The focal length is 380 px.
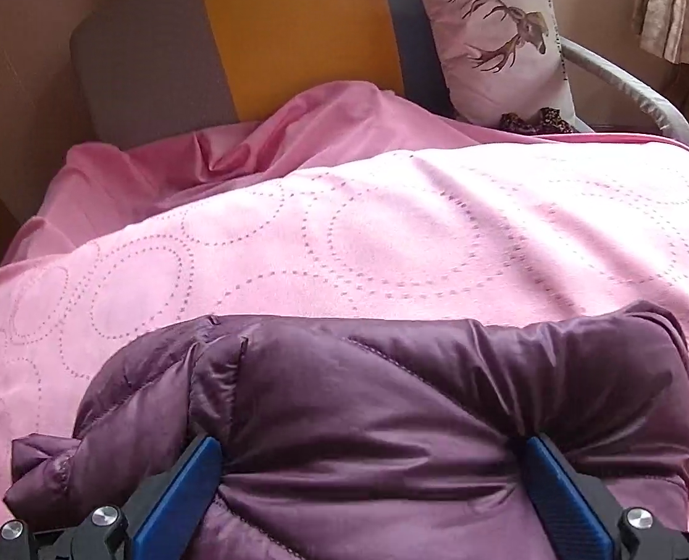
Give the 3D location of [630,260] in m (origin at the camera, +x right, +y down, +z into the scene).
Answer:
(0.190, -0.020, 0.202)

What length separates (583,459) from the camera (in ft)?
0.33

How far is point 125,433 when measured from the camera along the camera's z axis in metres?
0.11

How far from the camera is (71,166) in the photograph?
671mm

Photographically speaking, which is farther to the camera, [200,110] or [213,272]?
[200,110]

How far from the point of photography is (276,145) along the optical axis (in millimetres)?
734

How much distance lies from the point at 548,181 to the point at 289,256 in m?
0.21

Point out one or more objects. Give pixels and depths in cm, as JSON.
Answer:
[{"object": "pink bedspread", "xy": [430, 230], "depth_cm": 24.9}]

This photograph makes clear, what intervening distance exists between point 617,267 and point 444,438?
0.18 meters

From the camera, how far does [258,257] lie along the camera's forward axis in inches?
10.50

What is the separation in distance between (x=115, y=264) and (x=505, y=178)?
1.127 feet

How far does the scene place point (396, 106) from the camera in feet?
2.26

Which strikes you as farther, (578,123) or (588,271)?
(578,123)

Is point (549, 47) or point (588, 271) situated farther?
point (549, 47)

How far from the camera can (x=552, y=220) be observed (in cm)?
23.4

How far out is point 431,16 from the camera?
65.9cm

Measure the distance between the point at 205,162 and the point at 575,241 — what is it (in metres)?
0.76

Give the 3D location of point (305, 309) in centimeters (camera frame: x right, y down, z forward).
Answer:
(-2.4, 1.7, 22.8)
